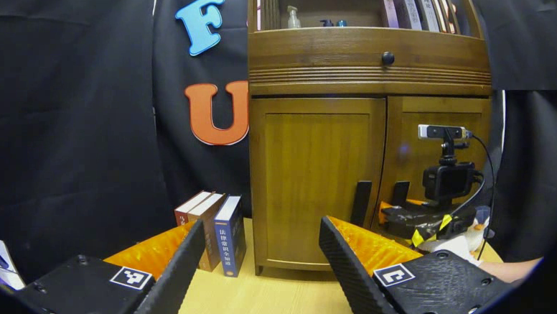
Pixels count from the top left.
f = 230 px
Distance (the drawer at (369, 56), pixel (382, 261)) (cm) = 42.6
Distance (the whole cabinet at (369, 98), the pump bottle at (293, 18)) (cm) = 50.1
Distance (pixel (245, 260), pixel (392, 1)) (cm) = 107.8
Distance (pixel (270, 149), pixel (125, 122)) (cm) = 71.1
Distance (pixel (163, 197), pixel (311, 37)) (cm) = 102.6
depth to the drawer at (369, 56) (cm) = 38.9
closer to viewer pixel (311, 37) vs the pump bottle at (293, 18) = pixel (311, 37)
